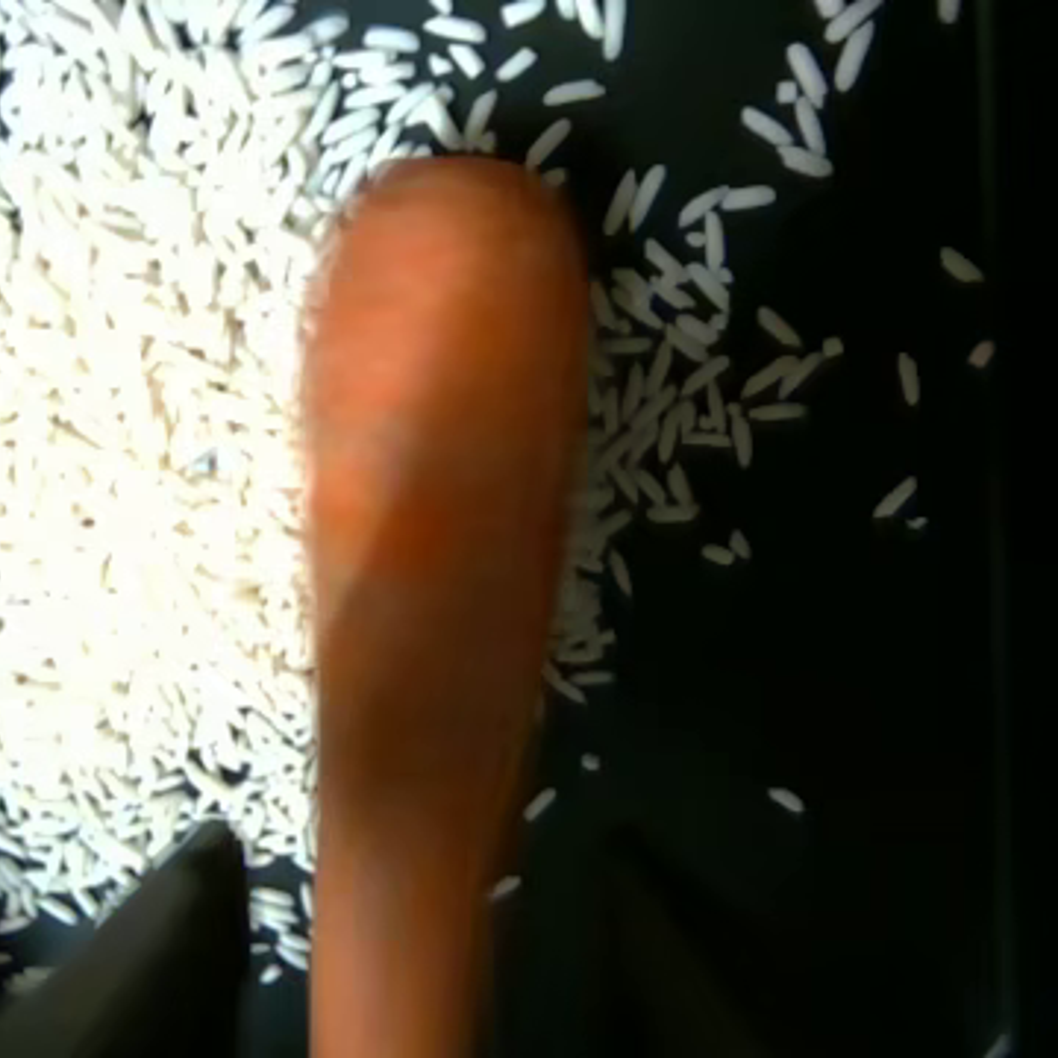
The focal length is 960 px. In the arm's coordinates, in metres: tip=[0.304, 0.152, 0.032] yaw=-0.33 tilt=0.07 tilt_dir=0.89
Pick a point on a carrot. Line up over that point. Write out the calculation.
Carrot: pixel (448, 342)
Where the gripper would land: (394, 676)
Gap right in the picture ≈ 0.005 m
Gap up in the picture ≈ 0.048 m
Picture right, in the arm's axes = (cos(yaw), sin(yaw)) = (cos(-0.33), sin(-0.33)) = (0.946, -0.324)
Picture up, in the arm's axes = (-sin(yaw), cos(yaw)) = (0.324, 0.946)
Move = gap right × picture right + gap up × picture up = 0.005 × (0.946, -0.324) + 0.048 × (0.324, 0.946) = (0.020, 0.044) m
Goal = tip + move = (0.304, 0.152) + (0.020, 0.044) = (0.324, 0.196) m
Distance to move = √(0.020² + 0.044²) = 0.048 m
Already lined up (within 0.02 m)? 0.048 ≥ 0.02, so no
